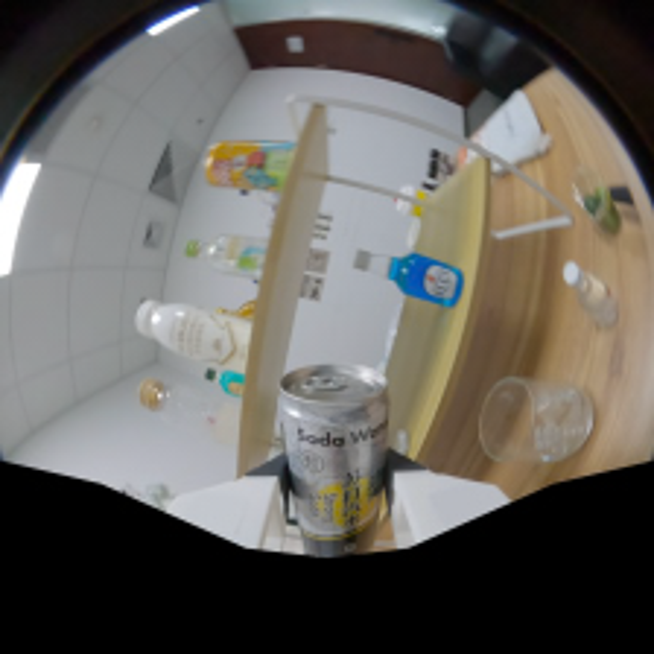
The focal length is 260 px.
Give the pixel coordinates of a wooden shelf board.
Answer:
(299, 249)

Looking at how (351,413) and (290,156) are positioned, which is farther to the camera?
(290,156)

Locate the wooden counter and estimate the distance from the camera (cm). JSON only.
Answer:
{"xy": [512, 322], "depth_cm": 30.8}

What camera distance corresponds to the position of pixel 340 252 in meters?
1.968

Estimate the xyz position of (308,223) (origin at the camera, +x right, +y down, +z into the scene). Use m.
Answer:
(-0.023, -0.126, 0.286)

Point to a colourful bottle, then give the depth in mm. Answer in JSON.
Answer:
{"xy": [249, 162], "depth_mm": 187}

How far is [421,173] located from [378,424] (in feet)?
7.821

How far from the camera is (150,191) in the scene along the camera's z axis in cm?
141.5

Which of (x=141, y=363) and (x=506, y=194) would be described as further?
(x=141, y=363)

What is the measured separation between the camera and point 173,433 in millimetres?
1297

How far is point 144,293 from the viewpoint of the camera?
1.773 metres

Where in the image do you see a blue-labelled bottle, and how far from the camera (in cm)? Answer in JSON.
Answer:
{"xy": [427, 278], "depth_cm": 20.2}

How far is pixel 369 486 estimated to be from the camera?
100mm

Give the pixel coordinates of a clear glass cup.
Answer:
(535, 418)

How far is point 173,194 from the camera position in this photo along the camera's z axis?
1.732m

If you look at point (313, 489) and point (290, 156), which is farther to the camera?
point (290, 156)

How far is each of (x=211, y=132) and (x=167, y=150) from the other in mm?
695

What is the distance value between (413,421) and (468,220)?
214mm

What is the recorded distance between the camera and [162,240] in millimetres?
1820

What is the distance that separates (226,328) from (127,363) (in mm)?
2182

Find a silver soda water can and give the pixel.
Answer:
[334, 456]

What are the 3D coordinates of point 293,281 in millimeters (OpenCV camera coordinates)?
(-39, -54, 287)

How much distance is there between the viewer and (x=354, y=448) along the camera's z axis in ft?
0.306
